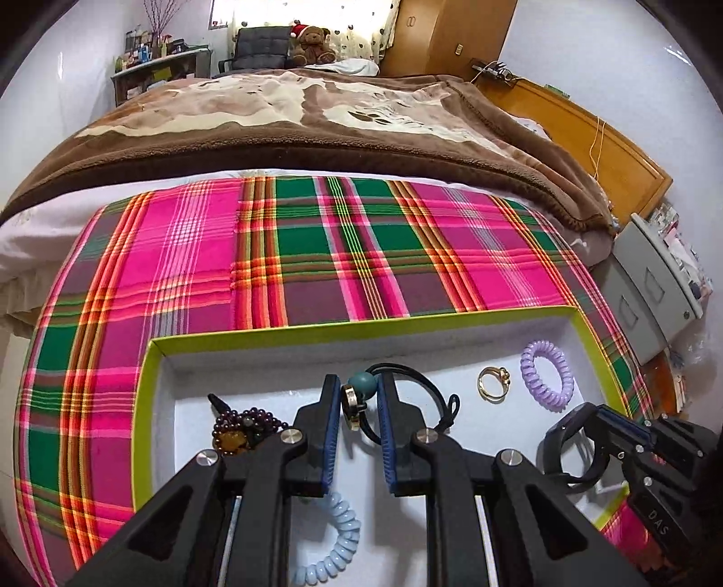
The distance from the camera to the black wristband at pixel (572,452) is 13.2 cm.
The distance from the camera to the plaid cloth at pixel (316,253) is 19.5 cm.
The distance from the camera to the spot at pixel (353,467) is 11.5 cm.
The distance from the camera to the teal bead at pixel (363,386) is 12.4 cm.
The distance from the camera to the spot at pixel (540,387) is 15.1 cm.
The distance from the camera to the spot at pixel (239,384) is 12.7 cm.
